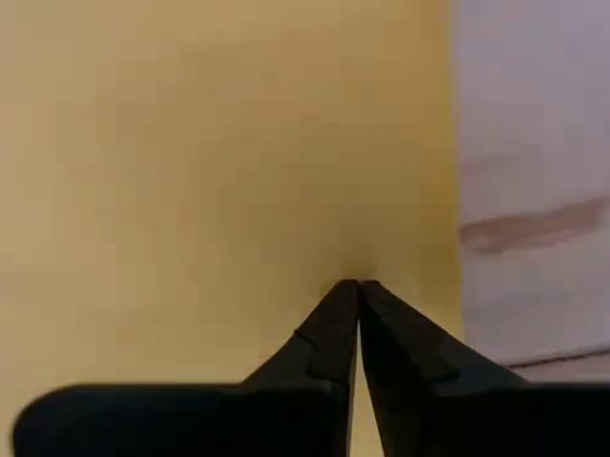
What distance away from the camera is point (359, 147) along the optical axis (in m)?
0.10

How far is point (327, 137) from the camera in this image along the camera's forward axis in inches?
3.78

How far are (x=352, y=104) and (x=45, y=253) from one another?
88 mm

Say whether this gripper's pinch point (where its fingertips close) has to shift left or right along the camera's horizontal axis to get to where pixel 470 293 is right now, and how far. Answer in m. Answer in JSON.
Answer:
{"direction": "right", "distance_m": 0.029}

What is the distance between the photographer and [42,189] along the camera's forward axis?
10.5 centimetres

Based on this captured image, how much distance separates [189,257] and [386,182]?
54 mm

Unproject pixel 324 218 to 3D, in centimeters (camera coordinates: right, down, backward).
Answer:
(0.5, -0.2, -10.3)

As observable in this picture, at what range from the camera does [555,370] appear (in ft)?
0.37

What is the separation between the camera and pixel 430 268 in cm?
10.5

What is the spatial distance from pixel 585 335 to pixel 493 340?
0.03 m

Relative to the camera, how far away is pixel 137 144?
0.325ft

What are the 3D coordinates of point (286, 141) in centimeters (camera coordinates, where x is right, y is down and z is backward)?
(-0.4, -2.0, -9.7)

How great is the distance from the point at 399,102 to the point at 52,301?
0.11 m

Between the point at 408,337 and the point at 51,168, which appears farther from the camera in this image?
the point at 51,168

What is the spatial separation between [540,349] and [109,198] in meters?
0.12

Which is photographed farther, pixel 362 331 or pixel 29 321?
pixel 29 321

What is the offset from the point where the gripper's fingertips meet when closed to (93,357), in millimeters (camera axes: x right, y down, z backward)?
(-76, 17, -12)

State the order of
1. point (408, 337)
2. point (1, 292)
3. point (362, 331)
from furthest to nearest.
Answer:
point (1, 292)
point (362, 331)
point (408, 337)

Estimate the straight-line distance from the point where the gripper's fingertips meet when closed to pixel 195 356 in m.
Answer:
0.05

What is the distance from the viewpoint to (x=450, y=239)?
0.10 m

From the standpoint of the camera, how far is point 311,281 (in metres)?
0.11

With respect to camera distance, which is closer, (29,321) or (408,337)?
(408,337)

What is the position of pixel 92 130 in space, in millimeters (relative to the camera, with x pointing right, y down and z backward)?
(-50, -23, -99)

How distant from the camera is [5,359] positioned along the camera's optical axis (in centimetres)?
12.5

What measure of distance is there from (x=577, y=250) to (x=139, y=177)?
0.362ft

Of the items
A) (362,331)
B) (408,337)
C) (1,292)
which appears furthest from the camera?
(1,292)

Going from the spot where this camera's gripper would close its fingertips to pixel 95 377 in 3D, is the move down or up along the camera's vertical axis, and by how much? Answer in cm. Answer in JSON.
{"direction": "down", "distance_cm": 2.4}
